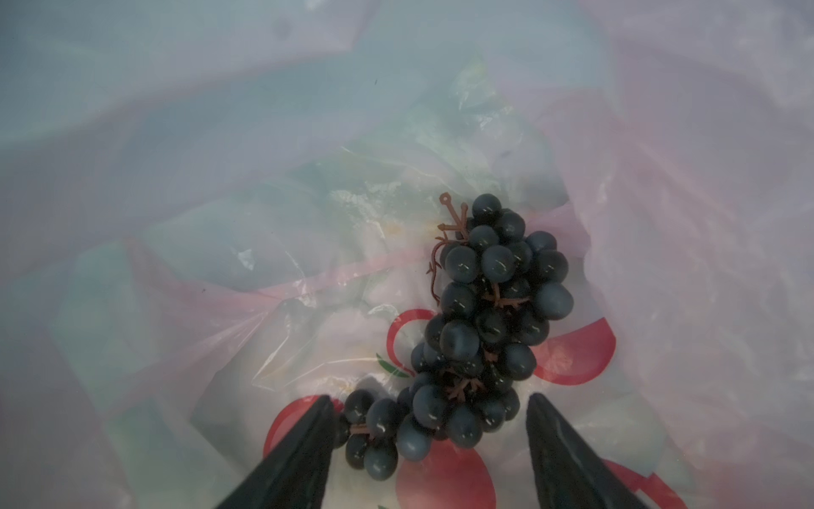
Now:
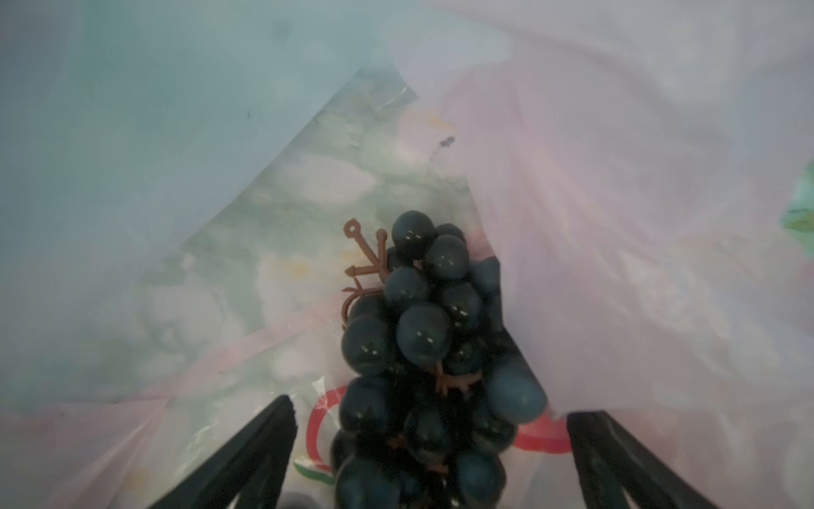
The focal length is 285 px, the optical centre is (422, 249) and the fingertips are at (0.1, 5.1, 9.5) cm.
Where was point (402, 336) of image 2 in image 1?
[485, 261]
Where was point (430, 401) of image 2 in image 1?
[493, 308]
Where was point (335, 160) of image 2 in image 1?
[426, 155]
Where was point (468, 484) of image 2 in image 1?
[513, 362]
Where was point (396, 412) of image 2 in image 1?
[473, 307]
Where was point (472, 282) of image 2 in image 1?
[527, 242]
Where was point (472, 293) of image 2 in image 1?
[527, 248]
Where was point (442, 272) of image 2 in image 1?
[508, 233]
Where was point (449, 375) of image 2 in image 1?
[505, 298]
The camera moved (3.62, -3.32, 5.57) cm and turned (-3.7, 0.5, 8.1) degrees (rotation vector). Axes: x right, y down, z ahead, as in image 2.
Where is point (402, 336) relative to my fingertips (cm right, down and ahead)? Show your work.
In image 1: (485, 261)
Lens distortion: small
Without the rotation = (485, 261) rotated by (3.7, -0.5, -8.1) degrees = (482, 234)
Shift in y = 234 - 336 = -102 px
Pixels from centre = 234 - 249 = -15 px
Depth = (focal length * move down - pixels from centre * move ahead) / shift = (285 * (-3.32) - (-15) * 5.57) / (-102) = (-946.2 - (-83.55)) / (-102) = -862.65 / (-102) = 8.5 cm
Right of the camera ≈ -0.6 cm
Down from the camera ≈ 2.4 cm
From the fingertips = (right, down, depth) - fingertips = (-0.6, 2.4, 8.5) - (0.1, 5.1, 9.5) = (-0.7, -2.7, -1.0) cm
If I closed now, would that point be between the fingertips? no
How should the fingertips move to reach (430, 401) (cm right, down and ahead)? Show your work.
In image 1: (493, 308)
Lens distortion: small
Without the rotation = (493, 308) rotated by (3.7, -0.5, -8.1) degrees = (496, 279)
Shift in y = 279 - 401 = -122 px
Pixels from centre = 279 - 249 = 30 px
Depth = (focal length * move down - pixels from centre * move ahead) / shift = (285 * (-3.32) - 30 * 5.57) / (-122) = (-946.2 - 167.1) / (-122) = -1113.3 / (-122) = 9.1 cm
Right of the camera ≈ 0.3 cm
Down from the camera ≈ 4.6 cm
From the fingertips = (right, down, depth) - fingertips = (0.3, 4.6, 9.1) - (0.1, 5.1, 9.5) = (0.2, -0.5, -0.4) cm
If I closed now, would that point be between the fingertips? yes
